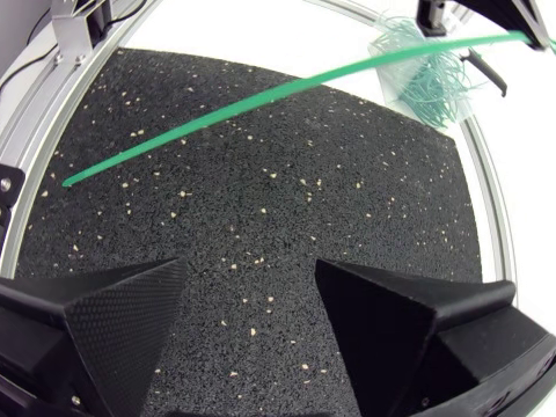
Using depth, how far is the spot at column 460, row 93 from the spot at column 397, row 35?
14.2 cm
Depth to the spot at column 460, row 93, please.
31.7 cm
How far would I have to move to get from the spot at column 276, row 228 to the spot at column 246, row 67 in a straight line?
22.0 cm
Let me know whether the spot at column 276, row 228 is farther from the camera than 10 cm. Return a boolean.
true
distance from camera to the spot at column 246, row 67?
31.3 cm
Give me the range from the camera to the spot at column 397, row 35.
34.2 cm
